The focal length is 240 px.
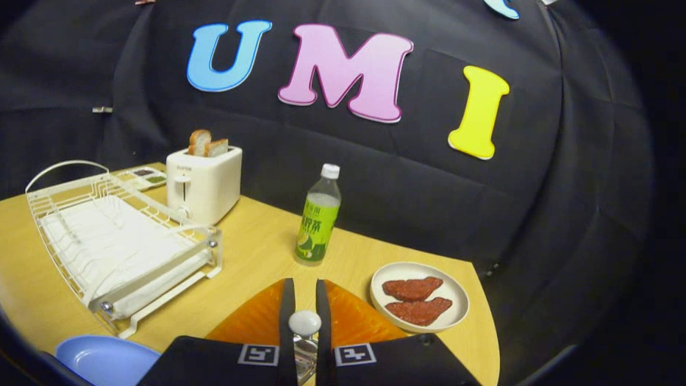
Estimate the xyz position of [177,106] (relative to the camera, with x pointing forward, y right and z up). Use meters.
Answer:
(0.655, -0.577, 0.352)

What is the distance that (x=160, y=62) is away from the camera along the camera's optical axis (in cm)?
60.2

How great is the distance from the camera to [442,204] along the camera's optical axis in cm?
67.4

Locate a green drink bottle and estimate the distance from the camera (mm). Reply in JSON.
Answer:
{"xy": [317, 217], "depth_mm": 399}

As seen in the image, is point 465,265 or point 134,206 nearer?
point 134,206

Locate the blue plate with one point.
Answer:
(104, 363)

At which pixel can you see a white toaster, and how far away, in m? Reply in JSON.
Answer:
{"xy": [203, 182], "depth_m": 0.401}

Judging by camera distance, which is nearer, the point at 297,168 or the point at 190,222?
the point at 190,222

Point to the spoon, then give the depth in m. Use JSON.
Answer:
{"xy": [304, 322], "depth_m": 0.089}

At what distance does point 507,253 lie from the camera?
0.711 meters

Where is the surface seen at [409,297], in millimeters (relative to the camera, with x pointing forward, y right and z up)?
(370, 120, -205)

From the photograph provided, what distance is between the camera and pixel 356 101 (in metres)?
0.605

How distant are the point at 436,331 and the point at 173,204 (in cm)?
55.1

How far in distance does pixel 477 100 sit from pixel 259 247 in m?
0.720

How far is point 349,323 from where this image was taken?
0.304 feet

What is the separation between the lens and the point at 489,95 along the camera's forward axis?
1.844 feet

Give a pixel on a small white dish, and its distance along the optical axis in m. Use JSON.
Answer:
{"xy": [419, 296], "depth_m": 0.374}

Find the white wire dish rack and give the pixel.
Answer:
(119,244)

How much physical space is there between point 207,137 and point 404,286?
55.1 cm

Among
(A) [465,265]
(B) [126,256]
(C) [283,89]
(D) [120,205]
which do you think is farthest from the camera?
(C) [283,89]

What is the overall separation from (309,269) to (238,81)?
63.6cm

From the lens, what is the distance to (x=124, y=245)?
0.949 ft

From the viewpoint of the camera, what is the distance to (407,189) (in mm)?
668
